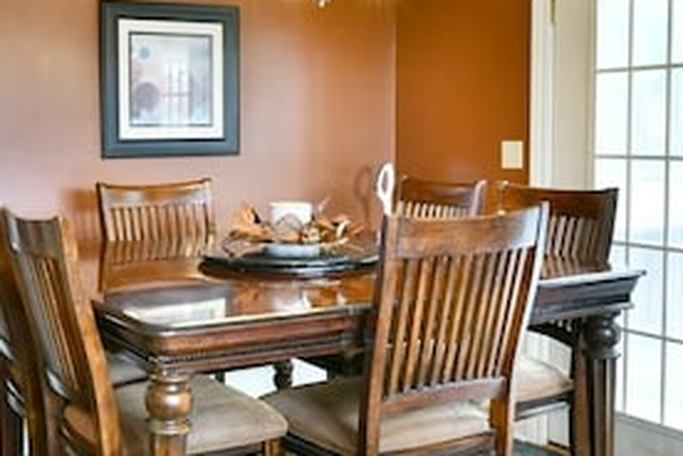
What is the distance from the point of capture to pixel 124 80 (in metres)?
4.00

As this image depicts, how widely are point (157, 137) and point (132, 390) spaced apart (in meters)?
1.71

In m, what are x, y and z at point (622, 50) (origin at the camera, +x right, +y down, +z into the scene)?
(1.03, -0.66, 3.78)

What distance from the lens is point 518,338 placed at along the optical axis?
2.43 m

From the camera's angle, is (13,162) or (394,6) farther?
(394,6)

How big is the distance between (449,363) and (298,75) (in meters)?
2.44

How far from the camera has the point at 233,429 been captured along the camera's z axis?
2340mm

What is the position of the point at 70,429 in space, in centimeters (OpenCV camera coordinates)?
(-69, 51, 243)

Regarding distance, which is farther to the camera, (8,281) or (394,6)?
(394,6)

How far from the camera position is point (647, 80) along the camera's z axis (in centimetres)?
371

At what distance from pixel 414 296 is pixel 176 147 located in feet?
7.17

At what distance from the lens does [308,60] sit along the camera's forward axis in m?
4.54

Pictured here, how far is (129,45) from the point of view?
158 inches

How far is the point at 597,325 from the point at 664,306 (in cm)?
98

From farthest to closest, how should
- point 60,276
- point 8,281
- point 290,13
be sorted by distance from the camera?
1. point 290,13
2. point 8,281
3. point 60,276

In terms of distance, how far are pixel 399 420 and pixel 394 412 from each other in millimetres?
132

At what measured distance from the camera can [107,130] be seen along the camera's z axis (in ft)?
13.1

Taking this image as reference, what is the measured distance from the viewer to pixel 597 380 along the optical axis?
2.89 meters

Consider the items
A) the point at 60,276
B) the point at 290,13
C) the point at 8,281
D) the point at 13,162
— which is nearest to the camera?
the point at 60,276

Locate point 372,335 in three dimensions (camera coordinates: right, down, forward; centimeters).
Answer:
(6, 24, 224)

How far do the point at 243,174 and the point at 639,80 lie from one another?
170cm

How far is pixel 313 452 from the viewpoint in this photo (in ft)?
8.01
